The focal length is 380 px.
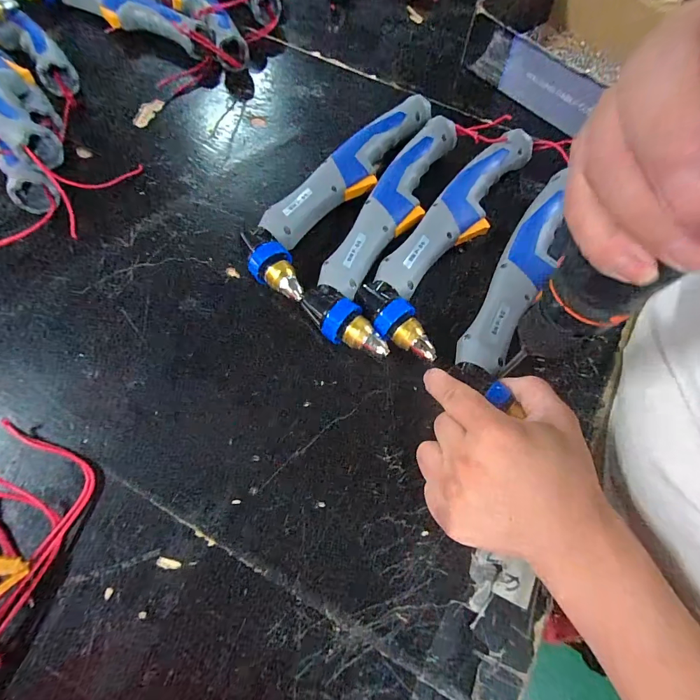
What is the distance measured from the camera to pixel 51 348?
0.313 metres

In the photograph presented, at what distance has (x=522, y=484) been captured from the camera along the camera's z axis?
8.38 inches

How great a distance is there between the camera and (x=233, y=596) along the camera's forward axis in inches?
9.59

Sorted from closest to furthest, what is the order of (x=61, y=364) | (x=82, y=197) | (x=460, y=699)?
1. (x=460, y=699)
2. (x=61, y=364)
3. (x=82, y=197)

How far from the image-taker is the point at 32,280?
0.339m

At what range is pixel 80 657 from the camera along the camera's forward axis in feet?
0.761

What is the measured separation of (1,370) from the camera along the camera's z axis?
306mm

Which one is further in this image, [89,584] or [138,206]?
[138,206]

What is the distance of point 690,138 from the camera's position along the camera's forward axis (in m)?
0.100

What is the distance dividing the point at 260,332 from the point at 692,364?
11.69 inches

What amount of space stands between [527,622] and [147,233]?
17.11 inches

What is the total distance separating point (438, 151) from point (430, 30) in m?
0.265

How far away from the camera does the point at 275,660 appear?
0.233 m

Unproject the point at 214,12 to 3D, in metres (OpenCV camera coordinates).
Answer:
(-0.165, -0.410, 0.457)

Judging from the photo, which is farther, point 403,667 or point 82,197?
point 82,197

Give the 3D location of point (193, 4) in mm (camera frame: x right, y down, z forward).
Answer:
(-198, -438, 478)

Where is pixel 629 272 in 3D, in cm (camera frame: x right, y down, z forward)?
(10.8, -3.0, 14.6)

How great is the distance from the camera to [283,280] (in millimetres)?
311

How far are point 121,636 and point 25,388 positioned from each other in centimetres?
19.9

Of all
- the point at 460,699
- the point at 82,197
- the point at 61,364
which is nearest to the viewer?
the point at 460,699

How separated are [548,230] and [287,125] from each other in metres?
0.301

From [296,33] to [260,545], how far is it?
1.980ft
